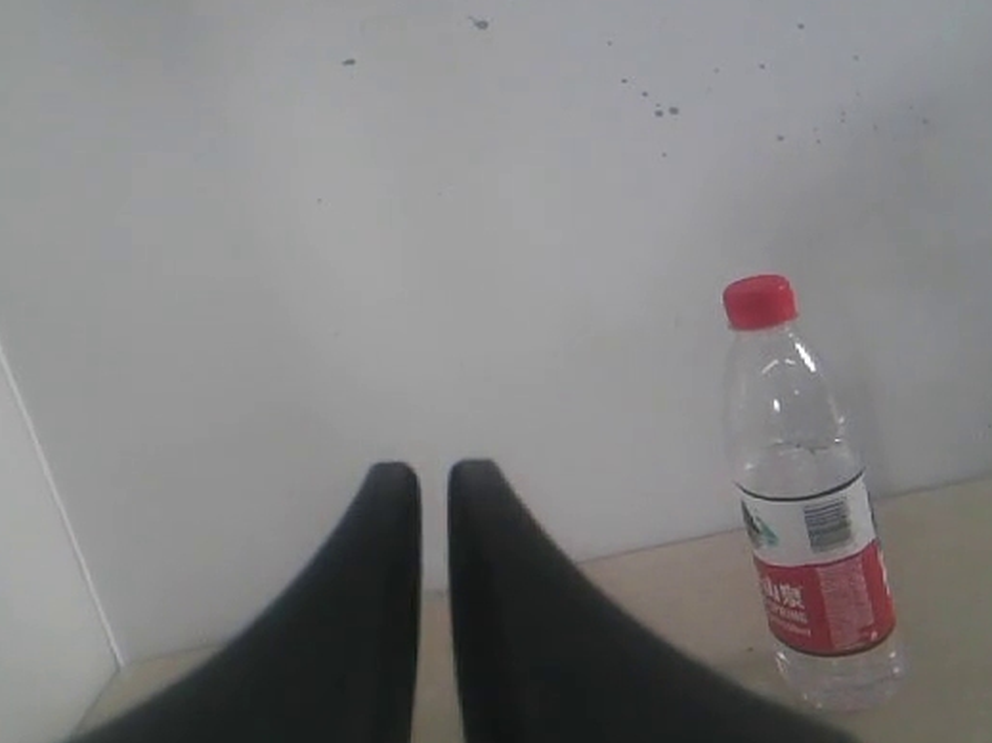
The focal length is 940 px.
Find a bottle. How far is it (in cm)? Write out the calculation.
Pixel: (796, 467)
Endpoints: (751, 277), (853, 708)
Size in pixels = √((853 - 751)² + (708 - 277)²) = 443 px
True size ≈ 23.7 cm
Depth = focal length × true size / size in pixels = 940 × 23.7 / 443 = 50.3 cm
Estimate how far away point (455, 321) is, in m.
0.699
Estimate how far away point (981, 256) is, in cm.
65.8
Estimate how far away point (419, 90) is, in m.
0.664
